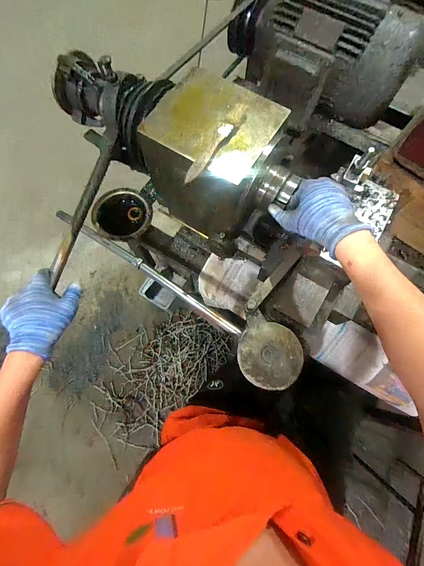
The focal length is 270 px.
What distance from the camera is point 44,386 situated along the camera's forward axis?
47.34 inches

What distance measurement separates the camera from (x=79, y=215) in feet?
1.483

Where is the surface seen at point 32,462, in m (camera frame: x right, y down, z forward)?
(-0.719, 0.717, 1.104)

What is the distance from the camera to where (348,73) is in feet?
1.654

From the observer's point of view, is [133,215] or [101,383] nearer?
[133,215]

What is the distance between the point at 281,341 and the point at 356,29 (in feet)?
1.849

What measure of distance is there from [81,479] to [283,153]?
4.510 feet

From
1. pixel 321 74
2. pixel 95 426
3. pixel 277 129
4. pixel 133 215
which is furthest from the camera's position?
pixel 95 426

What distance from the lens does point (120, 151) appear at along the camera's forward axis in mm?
486

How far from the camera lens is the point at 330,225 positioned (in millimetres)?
342

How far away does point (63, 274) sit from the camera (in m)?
1.333

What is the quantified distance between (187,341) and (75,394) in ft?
1.799

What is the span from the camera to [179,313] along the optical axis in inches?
51.82

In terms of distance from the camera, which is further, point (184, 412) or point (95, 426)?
point (95, 426)

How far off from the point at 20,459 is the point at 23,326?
1.100m

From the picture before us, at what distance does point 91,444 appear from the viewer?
45.82 inches

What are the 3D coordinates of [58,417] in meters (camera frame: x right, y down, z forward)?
(-0.660, 0.575, 1.180)

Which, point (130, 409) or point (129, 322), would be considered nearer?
point (130, 409)

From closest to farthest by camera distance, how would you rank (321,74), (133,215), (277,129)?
(277,129) < (321,74) < (133,215)

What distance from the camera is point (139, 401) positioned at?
4.019ft

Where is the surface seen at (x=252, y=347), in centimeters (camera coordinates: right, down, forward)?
(6.3, 10.0, 42.7)

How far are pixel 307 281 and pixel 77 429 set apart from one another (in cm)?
120.2

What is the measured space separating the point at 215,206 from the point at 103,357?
1.093 meters
